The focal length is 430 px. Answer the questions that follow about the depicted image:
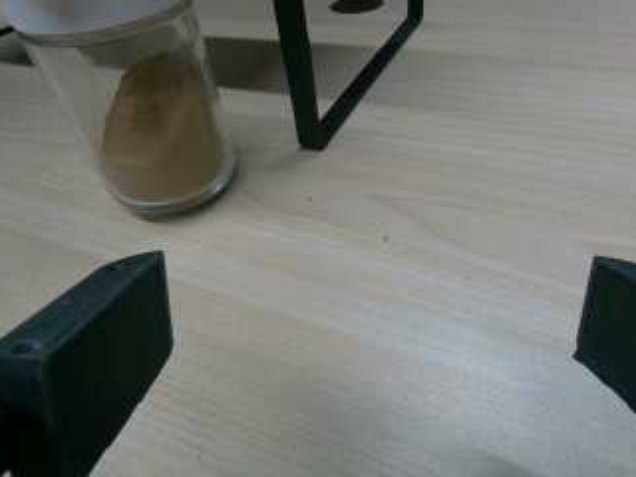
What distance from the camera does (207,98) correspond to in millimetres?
184

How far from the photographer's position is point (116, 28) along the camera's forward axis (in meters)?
0.146

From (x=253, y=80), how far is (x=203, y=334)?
0.710 feet

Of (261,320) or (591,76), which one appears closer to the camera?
(261,320)

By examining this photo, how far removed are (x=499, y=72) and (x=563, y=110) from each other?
0.196 feet

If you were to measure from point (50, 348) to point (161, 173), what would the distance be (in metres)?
0.143

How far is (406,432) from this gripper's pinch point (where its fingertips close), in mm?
50

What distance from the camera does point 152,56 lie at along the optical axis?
15.8 centimetres

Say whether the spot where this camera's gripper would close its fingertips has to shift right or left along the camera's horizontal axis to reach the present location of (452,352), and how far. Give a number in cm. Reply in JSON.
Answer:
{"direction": "right", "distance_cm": 2.9}

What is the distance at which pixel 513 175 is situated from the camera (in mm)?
197

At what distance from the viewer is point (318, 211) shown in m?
0.195

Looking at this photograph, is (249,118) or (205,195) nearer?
(205,195)

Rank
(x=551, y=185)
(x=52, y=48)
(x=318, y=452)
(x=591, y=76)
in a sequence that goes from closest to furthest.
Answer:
(x=318, y=452) → (x=52, y=48) → (x=551, y=185) → (x=591, y=76)

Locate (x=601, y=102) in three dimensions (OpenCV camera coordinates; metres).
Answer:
(0.159, -0.077, 0.235)

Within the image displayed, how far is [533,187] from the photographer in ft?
0.620

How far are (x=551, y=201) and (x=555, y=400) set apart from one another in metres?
0.093

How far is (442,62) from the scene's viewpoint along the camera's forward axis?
298mm

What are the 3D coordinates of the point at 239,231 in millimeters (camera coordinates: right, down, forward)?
(-34, -3, 191)

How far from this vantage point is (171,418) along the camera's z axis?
0.132 meters

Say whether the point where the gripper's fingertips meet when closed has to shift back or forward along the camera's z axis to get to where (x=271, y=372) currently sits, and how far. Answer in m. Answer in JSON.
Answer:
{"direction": "forward", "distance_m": 0.027}

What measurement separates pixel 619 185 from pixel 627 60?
0.467 feet

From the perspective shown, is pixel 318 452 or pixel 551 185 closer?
pixel 318 452

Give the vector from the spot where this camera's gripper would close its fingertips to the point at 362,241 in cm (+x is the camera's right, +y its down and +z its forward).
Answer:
(0.5, -0.5, 6.6)

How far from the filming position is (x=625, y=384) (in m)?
0.077

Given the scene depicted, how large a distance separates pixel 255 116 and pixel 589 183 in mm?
187

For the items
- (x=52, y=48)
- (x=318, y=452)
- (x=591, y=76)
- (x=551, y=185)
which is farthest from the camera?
(x=591, y=76)

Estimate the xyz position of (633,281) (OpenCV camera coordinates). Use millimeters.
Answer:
(56, 8, 74)
